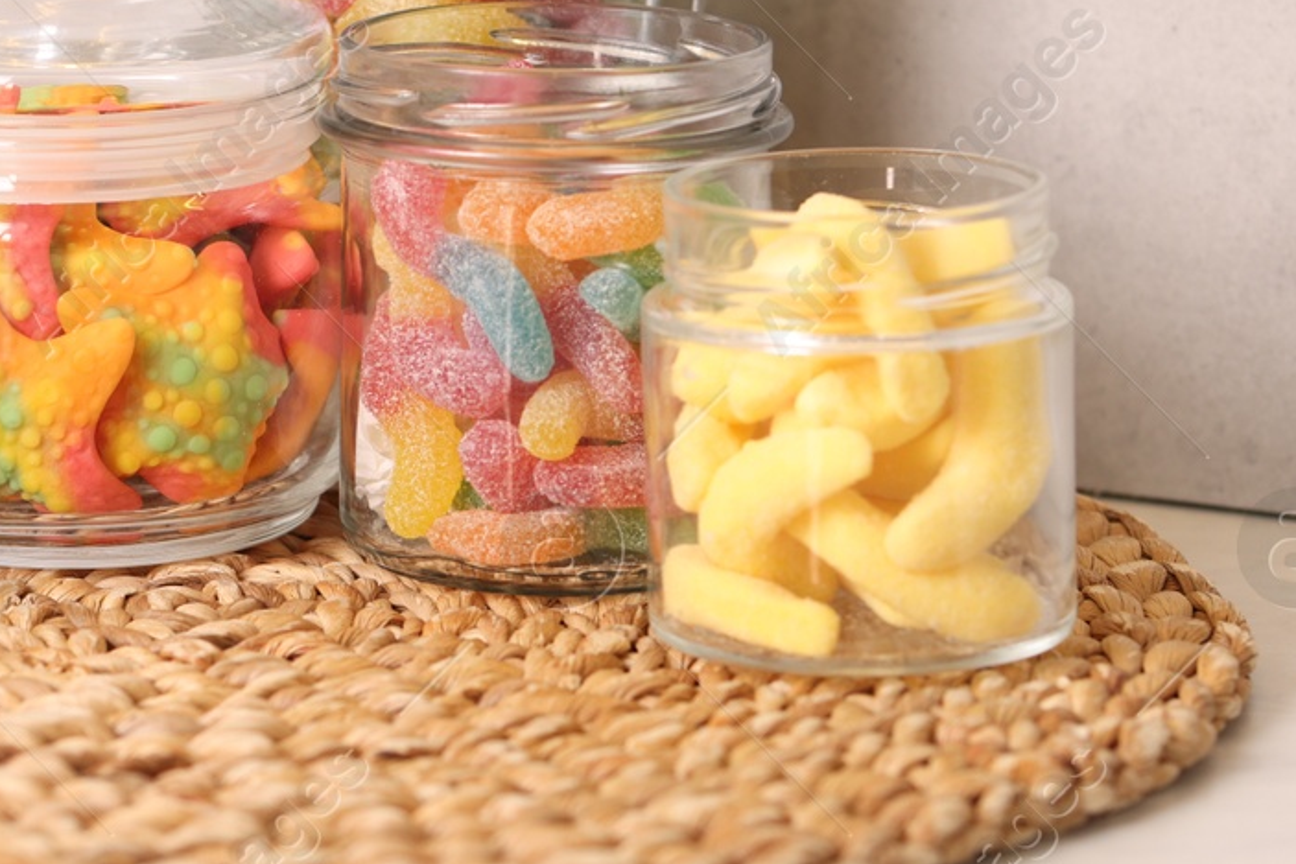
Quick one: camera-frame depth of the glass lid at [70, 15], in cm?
85.9 centimetres

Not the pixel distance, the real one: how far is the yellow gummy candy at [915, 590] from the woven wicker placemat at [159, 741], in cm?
13.3 centimetres

